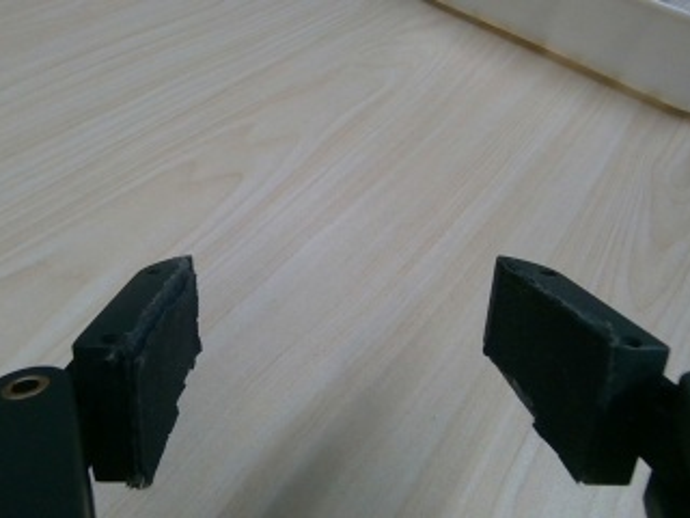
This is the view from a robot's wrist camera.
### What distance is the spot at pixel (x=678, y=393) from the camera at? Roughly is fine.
7 cm

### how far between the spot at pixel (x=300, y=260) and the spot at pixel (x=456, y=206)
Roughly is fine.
8 cm

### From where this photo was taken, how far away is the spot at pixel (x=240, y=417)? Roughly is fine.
15 cm

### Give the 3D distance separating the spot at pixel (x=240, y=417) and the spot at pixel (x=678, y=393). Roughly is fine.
12 cm

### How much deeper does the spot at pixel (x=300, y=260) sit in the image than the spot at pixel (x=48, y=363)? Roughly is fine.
4 cm

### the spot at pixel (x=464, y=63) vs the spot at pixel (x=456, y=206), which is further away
the spot at pixel (x=464, y=63)

